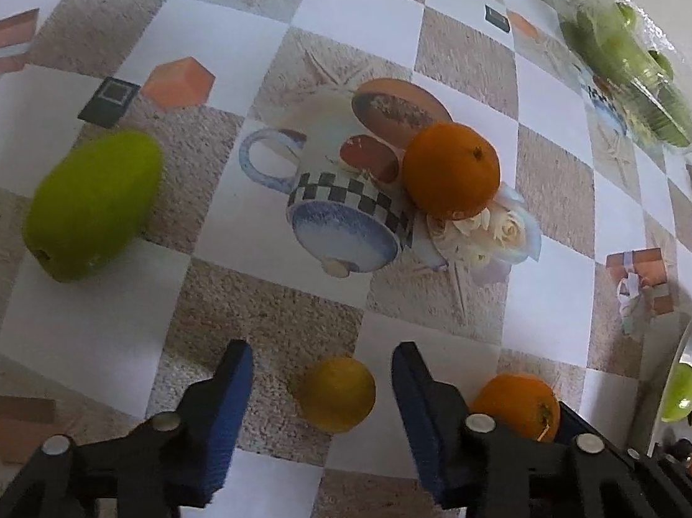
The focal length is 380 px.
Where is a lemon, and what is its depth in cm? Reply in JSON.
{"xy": [337, 392], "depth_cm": 11.0}
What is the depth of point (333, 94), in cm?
16.0
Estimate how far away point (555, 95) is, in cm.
20.0
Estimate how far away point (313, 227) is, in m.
0.143
